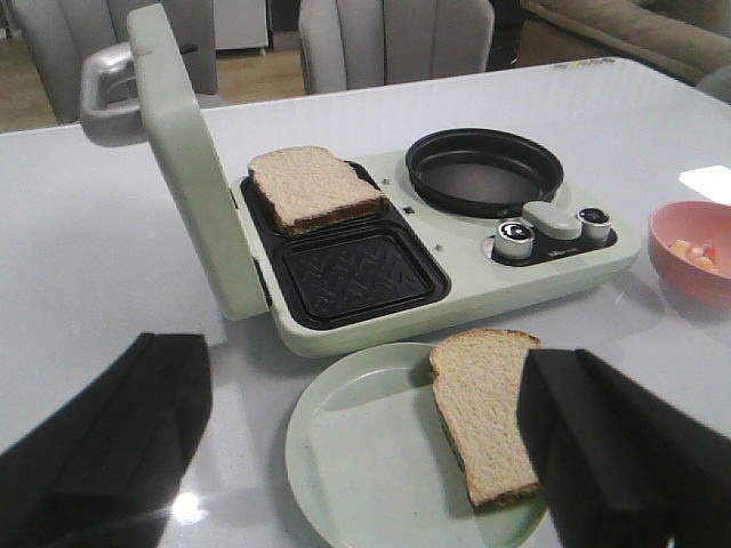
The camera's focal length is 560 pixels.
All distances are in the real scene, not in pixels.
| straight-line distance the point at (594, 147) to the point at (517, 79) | 26.2 cm |
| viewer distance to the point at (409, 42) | 140.4 cm |
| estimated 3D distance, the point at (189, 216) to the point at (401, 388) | 22.0 cm |
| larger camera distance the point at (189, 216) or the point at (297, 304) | the point at (297, 304) |
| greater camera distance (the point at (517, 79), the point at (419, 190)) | the point at (517, 79) |
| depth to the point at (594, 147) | 80.3 cm |
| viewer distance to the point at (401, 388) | 44.4 cm |
